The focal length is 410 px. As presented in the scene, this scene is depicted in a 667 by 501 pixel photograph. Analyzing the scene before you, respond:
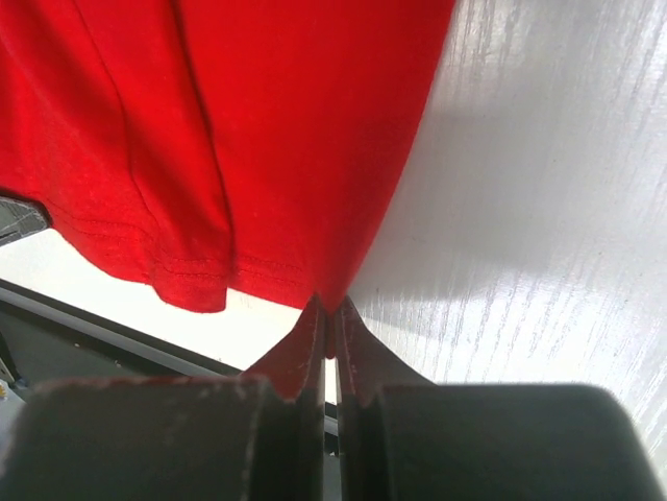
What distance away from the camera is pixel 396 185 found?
113mm

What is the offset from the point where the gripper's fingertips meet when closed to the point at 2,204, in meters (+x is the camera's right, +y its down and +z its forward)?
(-0.150, -0.041, 0.034)

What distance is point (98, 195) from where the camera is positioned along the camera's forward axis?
0.153 metres

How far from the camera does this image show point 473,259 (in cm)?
11.9

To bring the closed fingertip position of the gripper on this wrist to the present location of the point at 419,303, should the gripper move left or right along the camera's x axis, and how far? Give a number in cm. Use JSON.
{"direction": "right", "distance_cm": 3.0}

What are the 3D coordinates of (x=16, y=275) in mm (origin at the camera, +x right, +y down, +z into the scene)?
(-203, 12, 256)

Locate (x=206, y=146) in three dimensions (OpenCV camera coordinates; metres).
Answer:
(-0.040, -0.034, 0.126)

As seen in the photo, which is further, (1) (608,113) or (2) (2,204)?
(2) (2,204)

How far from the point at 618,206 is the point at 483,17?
5.4cm

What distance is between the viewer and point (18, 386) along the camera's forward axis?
0.354 metres

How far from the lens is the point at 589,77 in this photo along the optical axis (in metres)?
0.086

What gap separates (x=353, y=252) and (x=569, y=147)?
64mm

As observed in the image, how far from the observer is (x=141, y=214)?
0.148 metres

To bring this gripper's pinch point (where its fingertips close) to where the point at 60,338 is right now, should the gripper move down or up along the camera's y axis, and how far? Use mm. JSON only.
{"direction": "down", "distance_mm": 38}

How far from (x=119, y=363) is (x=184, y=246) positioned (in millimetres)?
159

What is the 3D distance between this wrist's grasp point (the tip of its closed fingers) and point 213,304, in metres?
0.048

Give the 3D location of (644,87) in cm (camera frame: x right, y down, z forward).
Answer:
(6.4, -3.5, 8.3)

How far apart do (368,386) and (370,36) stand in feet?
0.251

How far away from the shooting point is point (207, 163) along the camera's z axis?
0.128 meters

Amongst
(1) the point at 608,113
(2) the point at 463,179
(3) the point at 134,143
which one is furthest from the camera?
(3) the point at 134,143

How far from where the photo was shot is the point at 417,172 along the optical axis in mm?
113

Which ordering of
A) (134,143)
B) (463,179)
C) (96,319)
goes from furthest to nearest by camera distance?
(96,319), (134,143), (463,179)

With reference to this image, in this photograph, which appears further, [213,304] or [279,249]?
[213,304]

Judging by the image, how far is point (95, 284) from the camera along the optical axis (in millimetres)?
220

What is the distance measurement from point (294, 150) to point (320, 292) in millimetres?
48

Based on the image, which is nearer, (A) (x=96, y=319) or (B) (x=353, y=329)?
(B) (x=353, y=329)

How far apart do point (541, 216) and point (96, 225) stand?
0.161 metres
